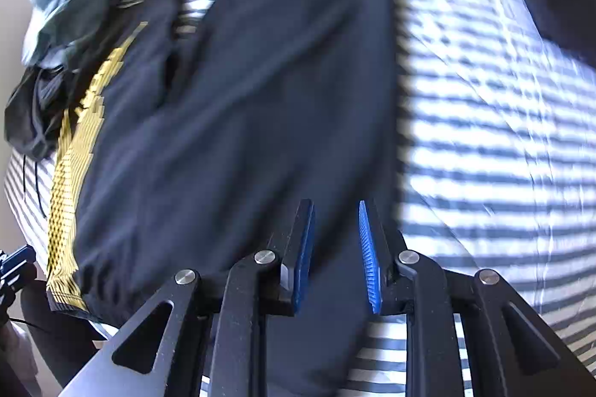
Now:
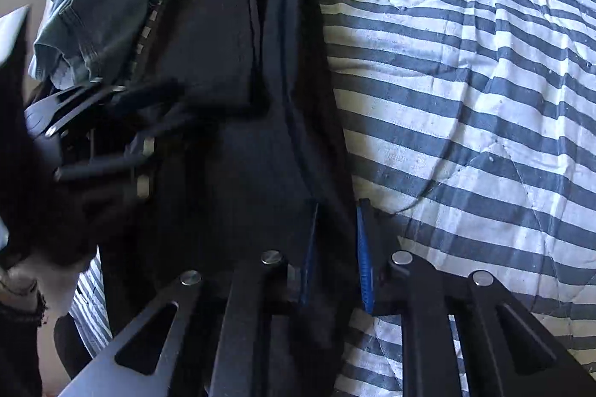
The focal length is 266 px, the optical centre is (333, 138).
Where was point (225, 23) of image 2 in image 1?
[154, 14]
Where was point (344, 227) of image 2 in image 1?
[192, 66]
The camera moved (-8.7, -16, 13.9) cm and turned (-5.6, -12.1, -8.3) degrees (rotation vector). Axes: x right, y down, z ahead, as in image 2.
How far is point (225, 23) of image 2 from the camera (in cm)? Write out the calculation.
Same point in image 1: (154, 14)
Lens distortion: too large to triangulate
Depth by eye ≈ 19.2 cm
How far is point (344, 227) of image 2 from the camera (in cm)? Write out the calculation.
Same point in image 1: (192, 66)
Lens distortion: too large to triangulate
Depth by eye ≈ 12.2 cm
